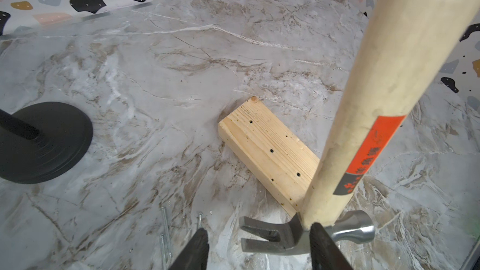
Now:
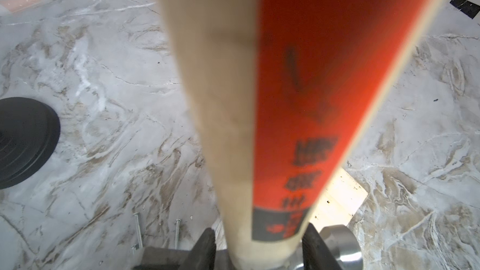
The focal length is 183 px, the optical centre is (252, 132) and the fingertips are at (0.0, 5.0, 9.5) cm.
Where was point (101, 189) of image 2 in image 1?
[131, 186]
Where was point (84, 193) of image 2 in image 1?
[115, 189]
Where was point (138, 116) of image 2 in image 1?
[164, 124]
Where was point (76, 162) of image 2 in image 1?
[108, 162]
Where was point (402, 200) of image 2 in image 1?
[378, 202]
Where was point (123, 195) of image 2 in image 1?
[150, 191]
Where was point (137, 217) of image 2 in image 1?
[164, 211]
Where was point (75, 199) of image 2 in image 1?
[106, 194]
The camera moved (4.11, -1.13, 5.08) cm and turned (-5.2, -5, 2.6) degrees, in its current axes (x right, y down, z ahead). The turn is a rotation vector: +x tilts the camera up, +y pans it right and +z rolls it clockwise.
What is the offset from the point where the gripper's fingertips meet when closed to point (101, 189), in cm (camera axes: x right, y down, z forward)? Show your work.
Same point in image 1: (131, 186)
Lens distortion: small
Corrected for the turn = (131, 186) rotated by (5.2, 5, -2.6) degrees = (157, 171)
Shift in x = 157 − 101 = 56 px
Pixels from centre = 157 − 252 = -95 px
Depth = (focal length × move right − pixels from centre × move ahead) / shift = (183 × 4.11 − (-95) × 5.08) / 56 = (752.13 − (-482.6)) / 56 = 1234.73 / 56 = 22.0 cm
Right of the camera ≈ -18.1 cm
Down from the camera ≈ 6.3 cm
From the fingertips = (right, down, depth) − fingertips = (-18.1, 6.3, 22.0) − (0.0, 5.0, 9.5) = (-18.1, 1.3, 12.5) cm
Would closing now pinch that exact spot? no
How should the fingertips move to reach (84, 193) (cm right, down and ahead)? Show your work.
Same point in image 1: (115, 189)
Lens distortion: small
Corrected for the turn = (115, 189) rotated by (5.2, 5, -2.6) degrees = (143, 174)
Shift in x = 143 − 84 = 59 px
Pixels from centre = 143 − 252 = -109 px
Depth = (focal length × move right − pixels from centre × move ahead) / shift = (183 × 4.11 − (-109) × 5.08) / 59 = (752.13 − (-553.72)) / 59 = 1305.85 / 59 = 22.1 cm
Right of the camera ≈ -20.4 cm
Down from the camera ≈ 6.9 cm
From the fingertips = (right, down, depth) − fingertips = (-20.4, 6.9, 22.1) − (0.0, 5.0, 9.5) = (-20.4, 1.9, 12.6) cm
Would closing now pinch that exact spot? no
